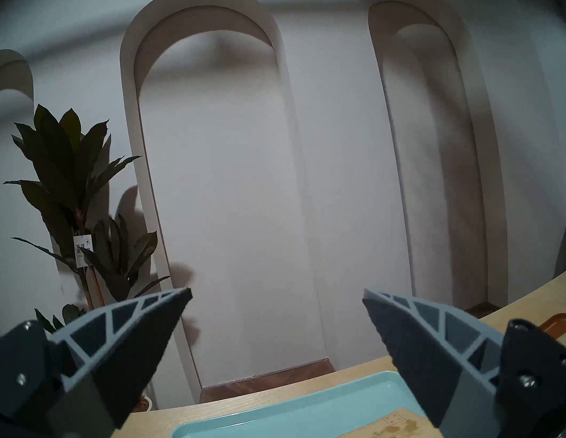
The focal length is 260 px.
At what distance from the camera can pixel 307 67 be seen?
125.7 centimetres

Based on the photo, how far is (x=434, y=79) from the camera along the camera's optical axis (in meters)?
1.59

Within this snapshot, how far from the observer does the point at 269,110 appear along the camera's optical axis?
55.52 inches

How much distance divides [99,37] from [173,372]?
1.72 metres

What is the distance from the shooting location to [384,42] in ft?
4.98

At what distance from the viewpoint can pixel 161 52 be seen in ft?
4.24

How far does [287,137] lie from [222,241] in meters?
0.68

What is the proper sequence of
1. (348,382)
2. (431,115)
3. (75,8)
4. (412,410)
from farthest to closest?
(431,115) → (75,8) → (348,382) → (412,410)

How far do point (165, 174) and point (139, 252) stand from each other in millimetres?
471

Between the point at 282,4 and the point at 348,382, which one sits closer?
the point at 348,382

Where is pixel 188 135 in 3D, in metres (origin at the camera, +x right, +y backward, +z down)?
(-0.502, -1.351, -0.447)

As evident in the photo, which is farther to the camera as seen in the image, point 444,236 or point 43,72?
point 444,236

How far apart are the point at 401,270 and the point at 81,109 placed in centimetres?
183.0

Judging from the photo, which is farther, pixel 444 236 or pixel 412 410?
pixel 444 236

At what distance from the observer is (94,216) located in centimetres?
110.6

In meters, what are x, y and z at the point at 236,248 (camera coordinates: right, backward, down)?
(-0.260, -1.434, 0.165)

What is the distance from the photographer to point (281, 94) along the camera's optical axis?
4.644ft

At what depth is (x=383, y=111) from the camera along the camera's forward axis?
133.8 cm

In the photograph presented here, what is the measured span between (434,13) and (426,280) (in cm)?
185.1

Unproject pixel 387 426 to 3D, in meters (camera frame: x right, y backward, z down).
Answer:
(0.120, -0.259, 0.238)

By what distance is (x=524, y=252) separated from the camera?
156.5cm

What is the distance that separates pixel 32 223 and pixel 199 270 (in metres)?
0.95

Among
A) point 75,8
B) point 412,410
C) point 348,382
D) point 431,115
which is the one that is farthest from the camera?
point 431,115
